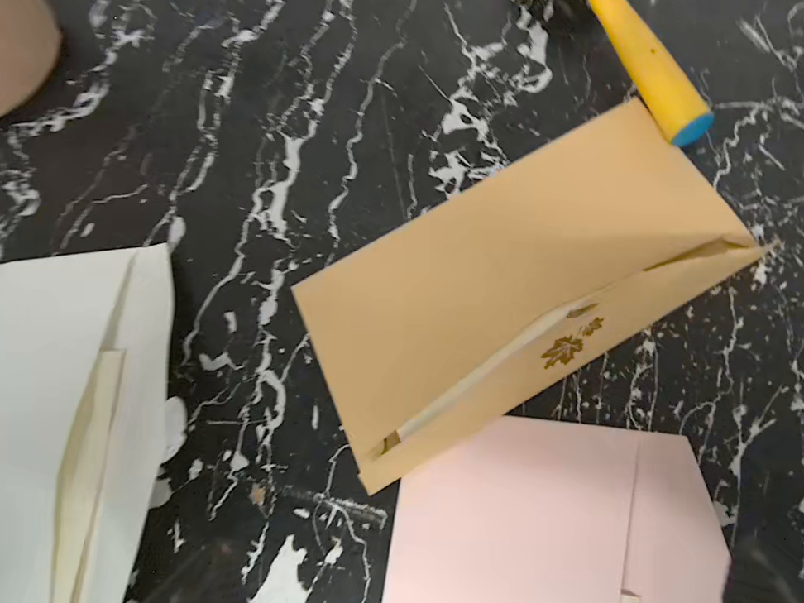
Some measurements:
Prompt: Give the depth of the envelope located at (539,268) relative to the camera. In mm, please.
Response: Roughly 284 mm

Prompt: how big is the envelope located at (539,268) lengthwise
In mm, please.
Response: Roughly 216 mm

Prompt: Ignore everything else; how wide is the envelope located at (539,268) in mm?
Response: Roughly 106 mm

